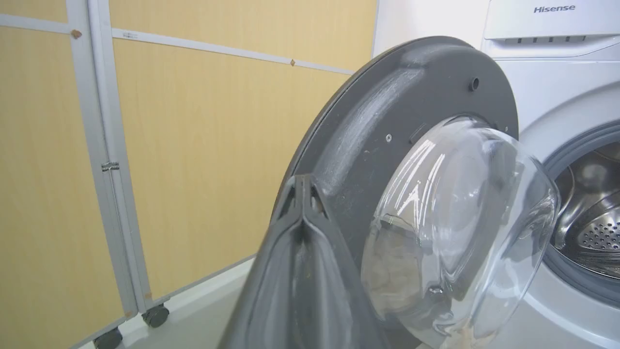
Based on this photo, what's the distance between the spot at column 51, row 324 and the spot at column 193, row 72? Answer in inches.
The distance is about 26.5 inches.
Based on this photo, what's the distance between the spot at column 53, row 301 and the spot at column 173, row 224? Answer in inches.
The distance is about 11.5 inches.
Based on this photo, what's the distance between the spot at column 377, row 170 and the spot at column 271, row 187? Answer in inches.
The distance is about 27.9 inches.
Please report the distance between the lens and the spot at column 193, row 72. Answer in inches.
The spot at column 193, row 72 sits about 23.8 inches away.
